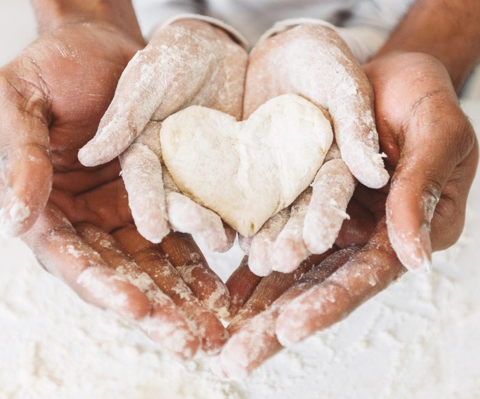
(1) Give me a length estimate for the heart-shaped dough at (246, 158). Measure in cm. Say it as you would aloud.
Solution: seven centimetres
